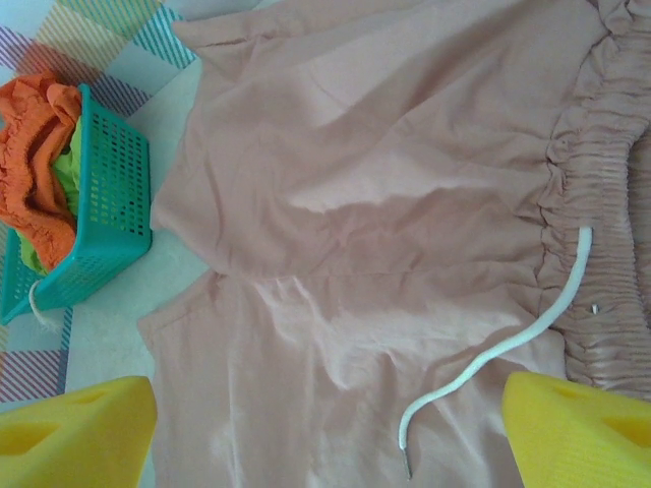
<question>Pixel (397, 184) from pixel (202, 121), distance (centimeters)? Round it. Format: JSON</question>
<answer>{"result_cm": 32}</answer>
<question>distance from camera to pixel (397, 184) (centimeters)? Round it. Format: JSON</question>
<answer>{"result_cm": 31}</answer>
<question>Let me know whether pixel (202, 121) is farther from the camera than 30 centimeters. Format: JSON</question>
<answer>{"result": true}</answer>
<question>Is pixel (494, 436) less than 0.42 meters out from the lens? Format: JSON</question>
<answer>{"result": true}</answer>
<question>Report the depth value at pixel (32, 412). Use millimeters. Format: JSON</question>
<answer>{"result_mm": 73}</answer>
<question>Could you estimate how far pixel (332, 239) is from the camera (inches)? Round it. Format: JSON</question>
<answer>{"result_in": 13}</answer>
